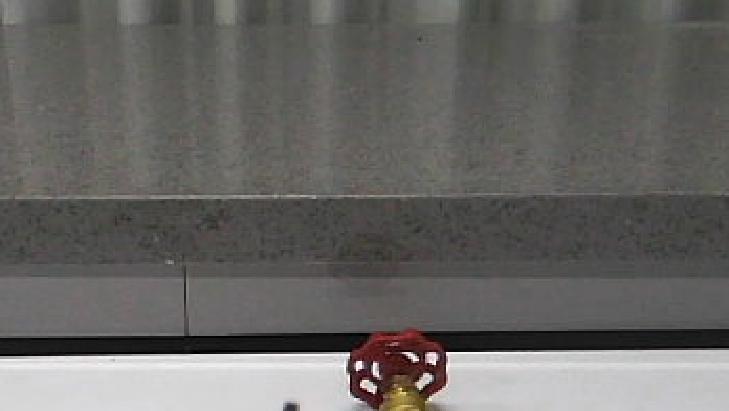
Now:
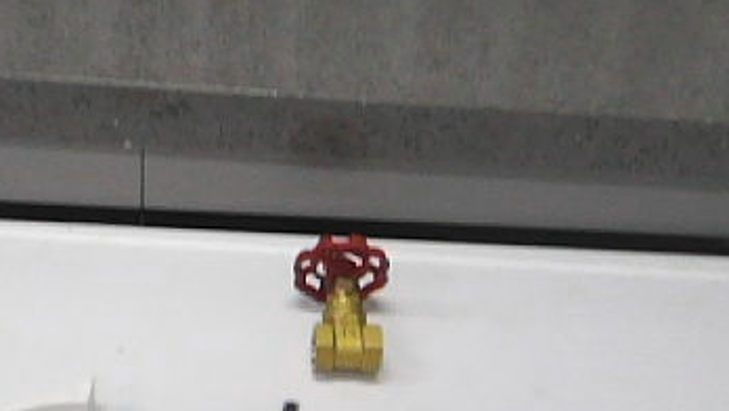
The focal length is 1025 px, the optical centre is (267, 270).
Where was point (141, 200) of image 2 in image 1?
[186, 326]
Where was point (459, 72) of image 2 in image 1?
[498, 171]
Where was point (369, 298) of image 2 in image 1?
[430, 401]
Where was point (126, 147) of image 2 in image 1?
[168, 266]
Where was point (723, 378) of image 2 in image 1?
out of view
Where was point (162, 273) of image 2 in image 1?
[209, 391]
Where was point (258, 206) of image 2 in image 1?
[305, 321]
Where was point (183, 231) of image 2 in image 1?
[229, 352]
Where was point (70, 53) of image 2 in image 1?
[108, 178]
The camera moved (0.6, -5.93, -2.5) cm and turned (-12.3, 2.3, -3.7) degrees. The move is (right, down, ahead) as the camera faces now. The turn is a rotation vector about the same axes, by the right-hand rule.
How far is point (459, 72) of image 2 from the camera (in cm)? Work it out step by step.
In image 1: (498, 171)
Lens distortion: small
Without the rotation = (498, 171) rotated by (12.3, -2.3, 3.7) degrees = (477, -43)
Parallax in y = -43 − 72 = -115 px
Pixels from centre = -43 − 270 = -313 px
Depth = (focal length × move down − pixels from centre × move ahead) / parallax = (1025 × (-5.93) − (-313) × (-2.5)) / (-115) = (-6078.25 − 782.5) / (-115) = -6860.75 / (-115) = 59.7 cm
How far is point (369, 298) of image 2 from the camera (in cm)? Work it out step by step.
In image 1: (430, 401)
Lens distortion: small
Without the rotation = (430, 401) rotated by (12.3, -2.3, 3.7) degrees = (386, 189)
Parallax in y = 189 − 298 = -109 px
Pixels from centre = 189 − 270 = -81 px
Depth = (focal length × move down − pixels from centre × move ahead) / parallax = (1025 × (-5.93) − (-81) × (-2.5)) / (-109) = (-6078.25 − 202.5) / (-109) = -6280.75 / (-109) = 57.6 cm
